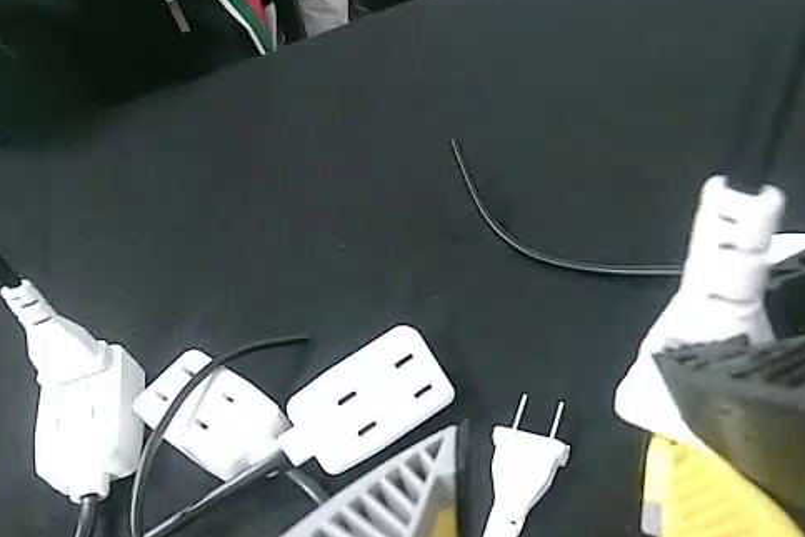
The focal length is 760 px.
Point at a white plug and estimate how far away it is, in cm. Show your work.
Position in the image: (527, 459)
Edges: (491, 474), (553, 481)
Apparent span = √((553 − 491)² + (481 − 474)²) = 62 px
True span ≈ 1.9 cm
Distance = focal length × true span / apparent span = 760 × 1.9 / 62 = 23.3 cm
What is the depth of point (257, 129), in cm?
38.6
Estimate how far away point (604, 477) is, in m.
0.242
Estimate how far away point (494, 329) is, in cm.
28.5
